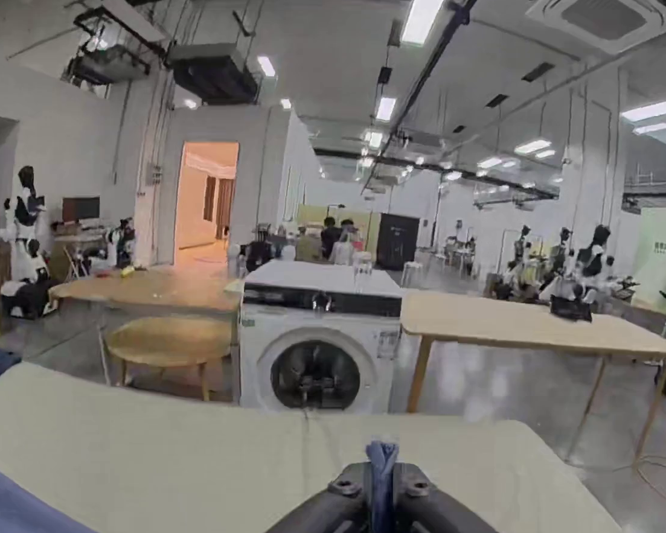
am i right that pixel (222,111) is further from camera than pixel (665,253)
(yes/no)

yes

dist pixel (222,111) to pixel (355,288) (metres)? Digits only.

5.91

Pixel (323,83): more than 3 m from the lens or not? (yes/no)

yes

Can you tell how far pixel (355,288) is from the camera (metres)? Digits only.

1.26

